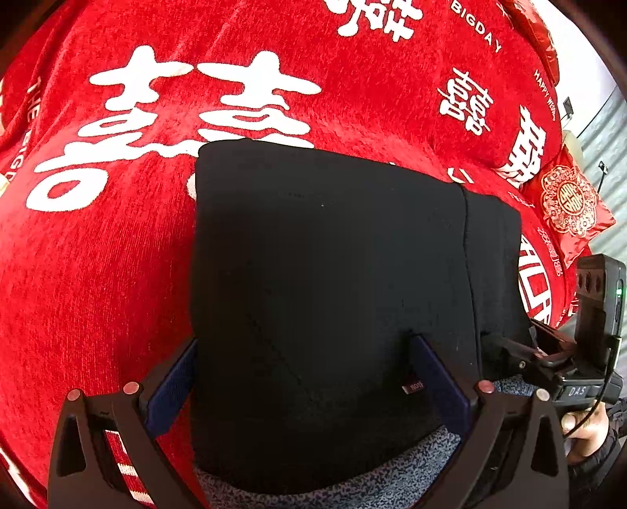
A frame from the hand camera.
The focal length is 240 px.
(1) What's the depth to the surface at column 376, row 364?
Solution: The camera is separated from the surface at column 376, row 364 by 103 mm.
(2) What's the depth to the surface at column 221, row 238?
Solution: The camera is separated from the surface at column 221, row 238 by 115 mm.
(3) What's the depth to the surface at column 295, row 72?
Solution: The camera is separated from the surface at column 295, row 72 by 265 mm.
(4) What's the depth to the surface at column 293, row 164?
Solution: The camera is separated from the surface at column 293, row 164 by 136 mm.
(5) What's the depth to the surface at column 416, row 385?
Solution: The camera is separated from the surface at column 416, row 385 by 99 mm.
